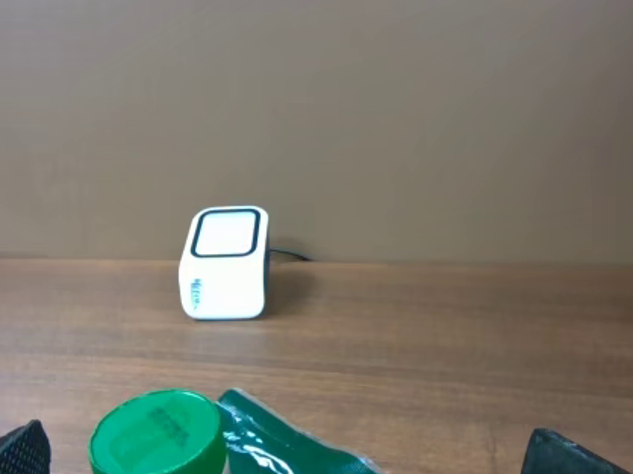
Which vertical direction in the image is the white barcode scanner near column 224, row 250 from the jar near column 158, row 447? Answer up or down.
up

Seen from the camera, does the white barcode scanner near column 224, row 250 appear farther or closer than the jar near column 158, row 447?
farther

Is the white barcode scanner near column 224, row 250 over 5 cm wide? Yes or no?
yes

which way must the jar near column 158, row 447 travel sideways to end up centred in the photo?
right

